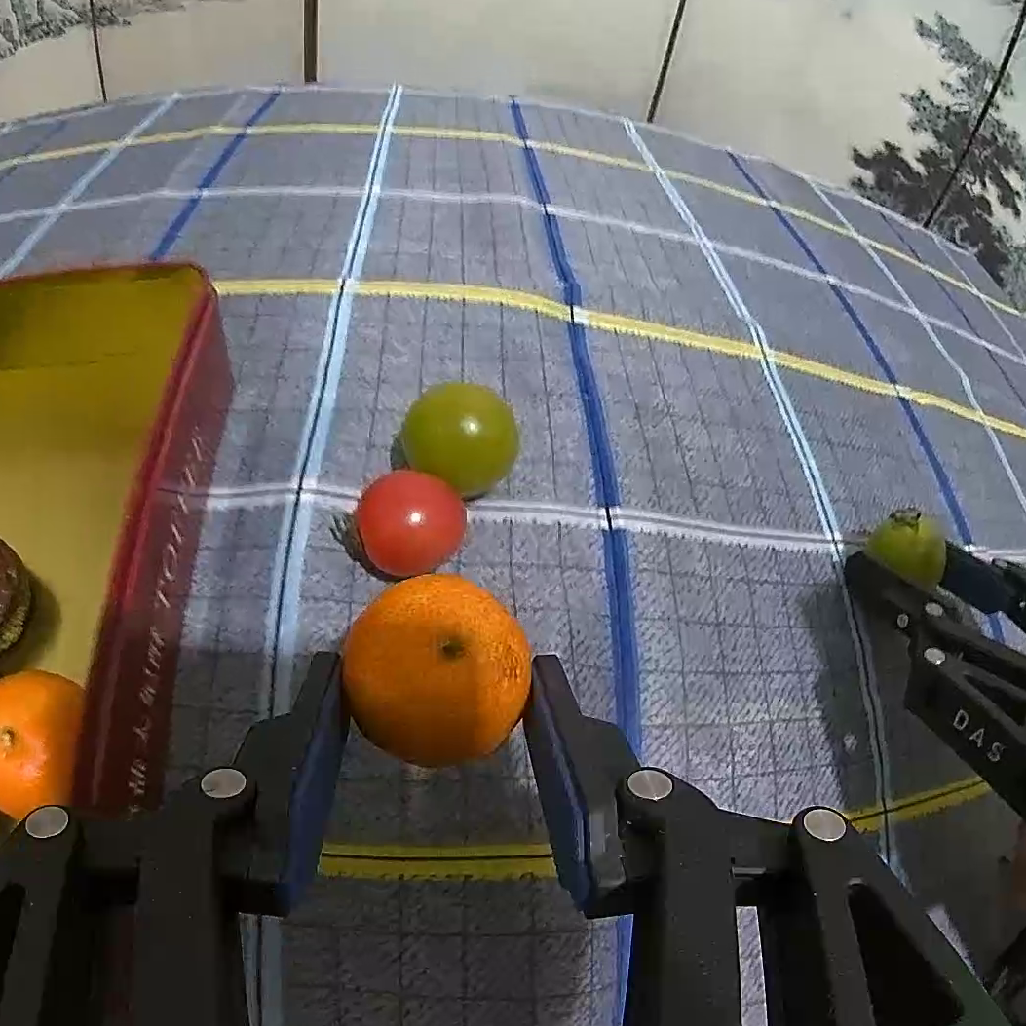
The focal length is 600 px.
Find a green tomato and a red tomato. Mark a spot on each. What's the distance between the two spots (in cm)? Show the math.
Green tomato: at (460, 428), depth ≈ 17.4 cm
Red tomato: at (411, 519), depth ≈ 16.2 cm
Difference in the image plane ≈ 3.0 cm
Depth difference = 17.4 − 16.2 = 1.2 cm
Straight-line distance = √(difference in the image plane² + depth difference²) = √(3.0² + 1.2²) = 3.2 cm
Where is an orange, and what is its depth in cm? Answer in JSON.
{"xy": [438, 661], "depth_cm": 10.3}
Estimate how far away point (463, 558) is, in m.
0.184
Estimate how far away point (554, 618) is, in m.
0.176
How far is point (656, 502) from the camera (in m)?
0.203
